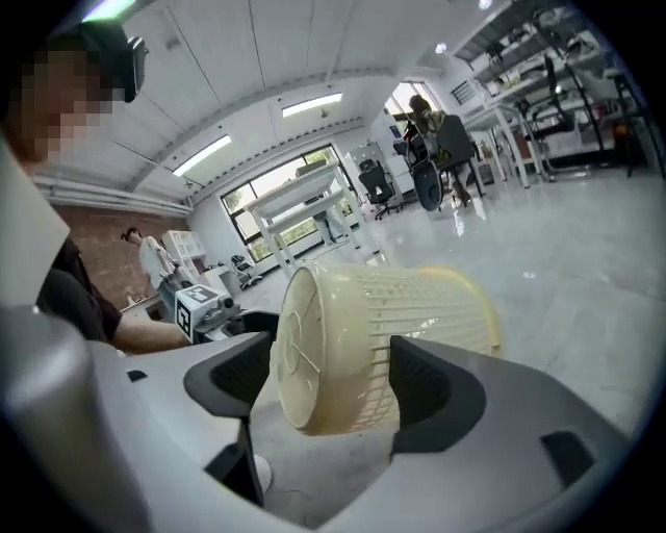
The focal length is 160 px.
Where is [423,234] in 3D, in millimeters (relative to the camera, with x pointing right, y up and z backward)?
(719, 198, -1090)

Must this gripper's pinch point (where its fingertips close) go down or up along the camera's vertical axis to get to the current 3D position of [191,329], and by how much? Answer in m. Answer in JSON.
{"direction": "down", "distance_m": 0.050}

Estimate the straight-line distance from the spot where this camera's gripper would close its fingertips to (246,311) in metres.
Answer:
0.214

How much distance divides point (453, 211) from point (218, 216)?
502.9 cm

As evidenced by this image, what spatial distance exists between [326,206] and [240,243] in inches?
142.10

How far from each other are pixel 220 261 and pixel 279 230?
329.6 cm

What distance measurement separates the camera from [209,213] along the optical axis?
3695mm

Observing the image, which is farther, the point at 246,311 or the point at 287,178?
the point at 287,178

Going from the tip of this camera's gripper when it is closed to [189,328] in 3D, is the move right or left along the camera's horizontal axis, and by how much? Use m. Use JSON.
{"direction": "left", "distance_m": 0.202}

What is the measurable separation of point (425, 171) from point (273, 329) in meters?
1.638

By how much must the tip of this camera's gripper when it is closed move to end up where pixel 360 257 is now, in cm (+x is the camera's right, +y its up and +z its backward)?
(28.3, 7.9, -126.0)

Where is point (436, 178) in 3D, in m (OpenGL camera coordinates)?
(0.929, 0.711, -1.111)

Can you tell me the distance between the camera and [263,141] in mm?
3080

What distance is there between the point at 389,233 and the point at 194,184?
462.8cm

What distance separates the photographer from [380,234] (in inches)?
72.51

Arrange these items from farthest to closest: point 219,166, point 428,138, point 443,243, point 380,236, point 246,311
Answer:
point 219,166, point 380,236, point 428,138, point 443,243, point 246,311

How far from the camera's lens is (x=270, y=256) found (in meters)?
4.292

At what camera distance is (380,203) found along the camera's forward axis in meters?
3.060

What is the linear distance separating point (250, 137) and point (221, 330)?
13.439 ft

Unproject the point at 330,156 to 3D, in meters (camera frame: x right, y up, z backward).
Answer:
(0.035, 3.120, -4.204)

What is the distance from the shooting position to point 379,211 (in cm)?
363.6

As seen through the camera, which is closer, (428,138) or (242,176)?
(428,138)

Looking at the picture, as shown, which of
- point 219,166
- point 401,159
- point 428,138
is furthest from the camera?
point 401,159

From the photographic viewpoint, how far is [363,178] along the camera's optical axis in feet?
9.557

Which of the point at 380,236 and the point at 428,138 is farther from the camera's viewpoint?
the point at 380,236

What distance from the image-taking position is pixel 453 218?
1.065 meters

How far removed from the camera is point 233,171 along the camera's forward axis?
3486mm
